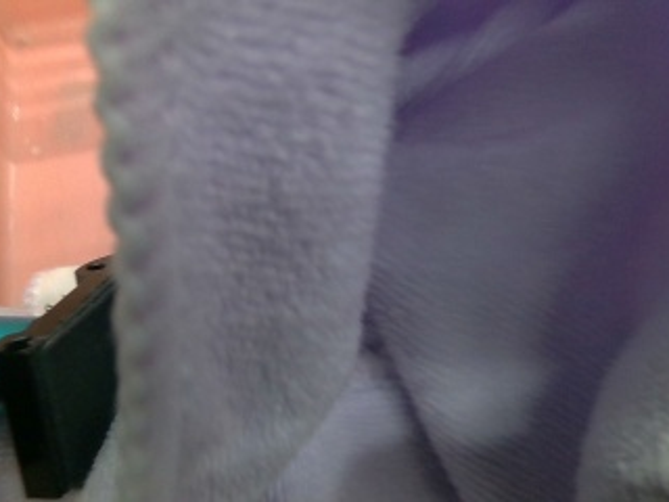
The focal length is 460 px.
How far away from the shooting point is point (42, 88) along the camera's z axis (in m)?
0.152

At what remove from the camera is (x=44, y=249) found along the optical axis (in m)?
0.135

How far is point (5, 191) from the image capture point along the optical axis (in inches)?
5.41

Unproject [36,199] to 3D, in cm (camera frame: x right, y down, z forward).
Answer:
(-9.7, -1.7, 13.9)

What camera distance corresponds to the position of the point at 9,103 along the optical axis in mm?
148

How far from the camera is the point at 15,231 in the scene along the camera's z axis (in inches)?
5.34

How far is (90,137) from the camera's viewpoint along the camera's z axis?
0.484 feet

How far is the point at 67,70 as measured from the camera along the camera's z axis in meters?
0.155

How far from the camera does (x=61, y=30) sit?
158 millimetres

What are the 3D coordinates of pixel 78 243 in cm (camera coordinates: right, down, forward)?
(-8.1, -0.2, 13.6)

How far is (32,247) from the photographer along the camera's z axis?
13.5 cm
